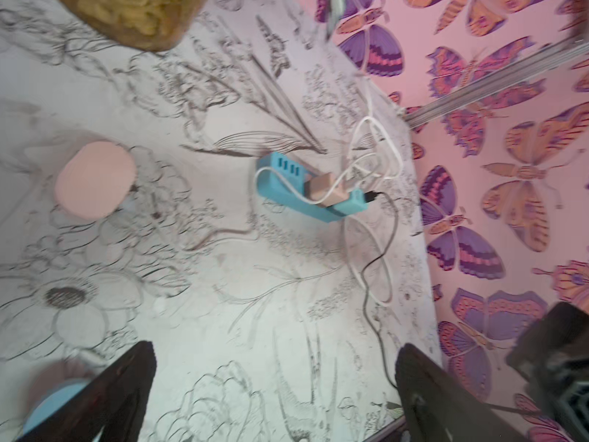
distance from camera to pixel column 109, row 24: 206 mm
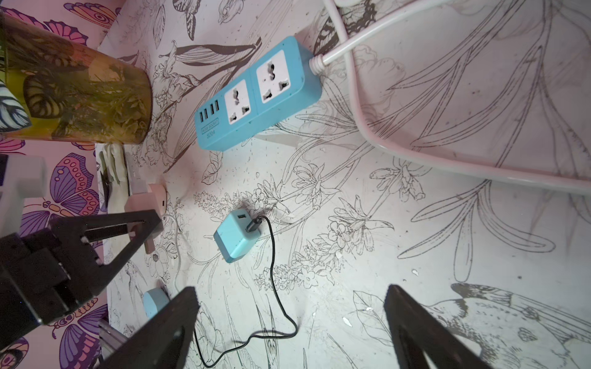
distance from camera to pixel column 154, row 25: 381 mm
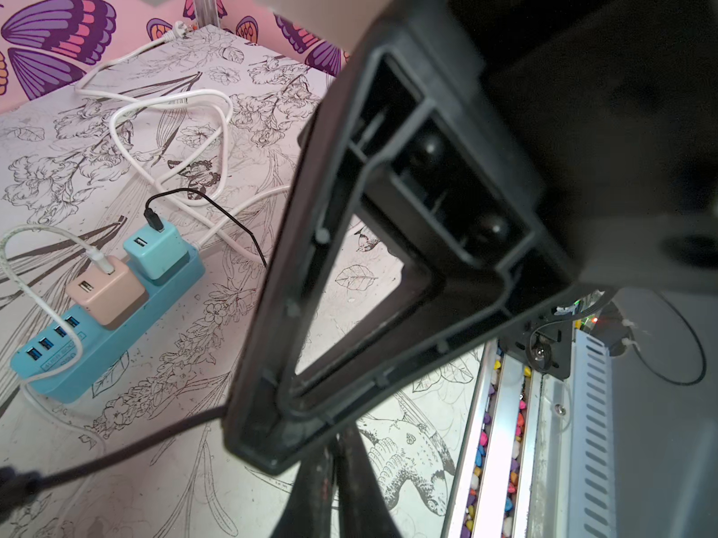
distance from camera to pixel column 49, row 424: 228 mm
